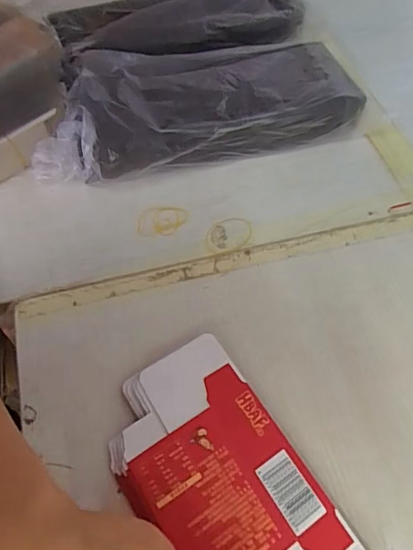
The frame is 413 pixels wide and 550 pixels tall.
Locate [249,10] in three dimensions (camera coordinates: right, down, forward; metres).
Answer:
(0.052, -0.328, 0.536)

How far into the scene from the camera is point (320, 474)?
0.345m

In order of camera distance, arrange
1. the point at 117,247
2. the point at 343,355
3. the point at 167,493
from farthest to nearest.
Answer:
the point at 117,247 → the point at 343,355 → the point at 167,493

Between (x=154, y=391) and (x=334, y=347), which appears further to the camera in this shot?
(x=334, y=347)

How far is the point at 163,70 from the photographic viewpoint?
17.65 inches

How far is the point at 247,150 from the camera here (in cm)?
47.6

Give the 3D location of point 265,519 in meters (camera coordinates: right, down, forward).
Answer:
(0.037, 0.158, 0.317)

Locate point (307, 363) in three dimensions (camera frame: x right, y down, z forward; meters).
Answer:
(0.081, 0.070, 0.382)

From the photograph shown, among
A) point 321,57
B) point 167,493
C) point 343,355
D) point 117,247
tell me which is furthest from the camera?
point 321,57

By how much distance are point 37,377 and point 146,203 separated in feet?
0.637

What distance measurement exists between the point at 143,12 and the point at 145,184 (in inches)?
8.21

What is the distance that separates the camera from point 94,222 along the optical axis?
17.35 inches

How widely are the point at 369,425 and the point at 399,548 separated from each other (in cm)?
7.7

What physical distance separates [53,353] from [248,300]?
17.2 cm

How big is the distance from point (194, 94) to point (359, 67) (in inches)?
9.81

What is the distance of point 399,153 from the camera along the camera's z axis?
1.651 ft

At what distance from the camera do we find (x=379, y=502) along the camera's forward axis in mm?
341

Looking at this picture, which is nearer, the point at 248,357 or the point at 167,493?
the point at 167,493

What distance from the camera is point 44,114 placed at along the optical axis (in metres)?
0.435

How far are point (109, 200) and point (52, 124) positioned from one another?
0.097m

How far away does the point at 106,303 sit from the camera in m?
0.398

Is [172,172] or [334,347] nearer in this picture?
[334,347]

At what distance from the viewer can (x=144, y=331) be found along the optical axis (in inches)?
15.24
